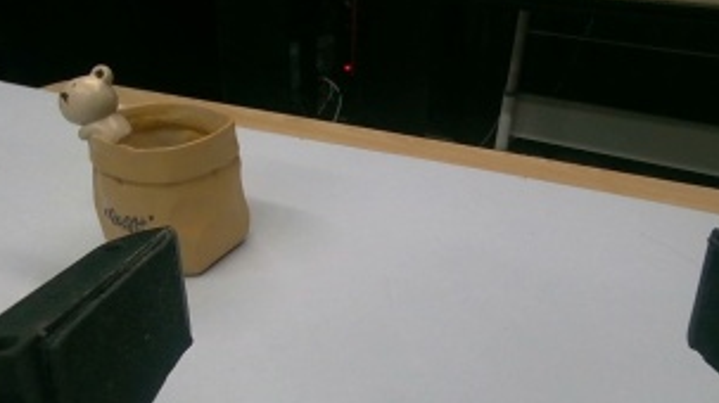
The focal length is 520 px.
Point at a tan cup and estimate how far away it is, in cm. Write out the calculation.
Pixel: (167, 176)
Edge pixels: (95, 198), (241, 181)
Size in the image = sqrt((241 - 95)**2 + (198 - 181)**2) = 147 px
Actual size ~ 7.6 cm
Distance from the camera = focal length * actual size / size in the image = 520 * 7.6 / 147 = 26.9 cm
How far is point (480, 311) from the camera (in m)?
0.269
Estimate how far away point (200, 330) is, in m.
0.253
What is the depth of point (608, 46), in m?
1.499
